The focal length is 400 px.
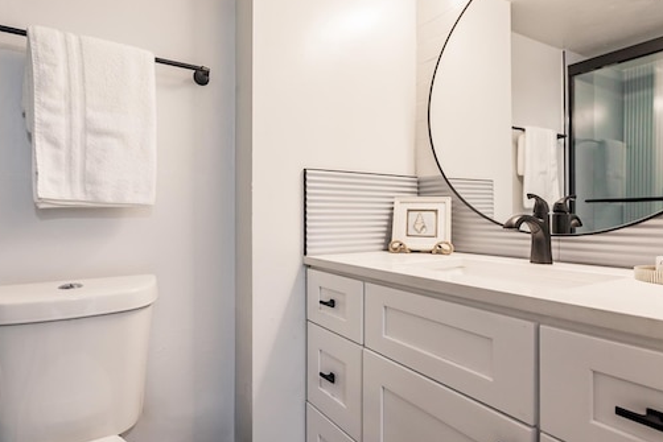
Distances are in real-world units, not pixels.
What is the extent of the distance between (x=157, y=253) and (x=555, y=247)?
123cm

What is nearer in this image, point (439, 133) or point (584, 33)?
point (584, 33)

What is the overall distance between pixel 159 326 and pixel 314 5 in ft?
3.88

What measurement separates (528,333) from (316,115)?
0.92 m

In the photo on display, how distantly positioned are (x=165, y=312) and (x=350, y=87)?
995mm

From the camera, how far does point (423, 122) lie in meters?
1.64

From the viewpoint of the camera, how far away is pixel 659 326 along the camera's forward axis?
1.93 feet

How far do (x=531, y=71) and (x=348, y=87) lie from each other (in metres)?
0.59

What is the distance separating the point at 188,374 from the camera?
1.27 meters

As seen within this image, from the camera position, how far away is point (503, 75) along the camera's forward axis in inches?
55.3

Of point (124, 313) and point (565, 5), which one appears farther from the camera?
point (565, 5)

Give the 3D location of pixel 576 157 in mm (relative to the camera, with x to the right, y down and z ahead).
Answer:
(697, -182, 1205)

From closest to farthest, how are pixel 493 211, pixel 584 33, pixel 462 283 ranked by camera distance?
pixel 462 283 → pixel 584 33 → pixel 493 211

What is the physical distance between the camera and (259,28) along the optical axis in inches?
48.4

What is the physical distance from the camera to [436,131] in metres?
1.58

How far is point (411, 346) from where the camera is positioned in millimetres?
962

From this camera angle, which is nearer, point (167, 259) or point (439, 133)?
point (167, 259)

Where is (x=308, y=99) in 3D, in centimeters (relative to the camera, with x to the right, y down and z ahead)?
(-8, -41, 133)

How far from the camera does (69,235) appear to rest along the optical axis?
3.51 feet

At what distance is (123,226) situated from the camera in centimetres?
115

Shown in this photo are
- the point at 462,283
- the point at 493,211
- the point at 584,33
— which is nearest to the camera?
the point at 462,283

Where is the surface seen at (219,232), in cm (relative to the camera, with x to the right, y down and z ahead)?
(-38, 4, 132)

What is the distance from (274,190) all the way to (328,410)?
2.32ft
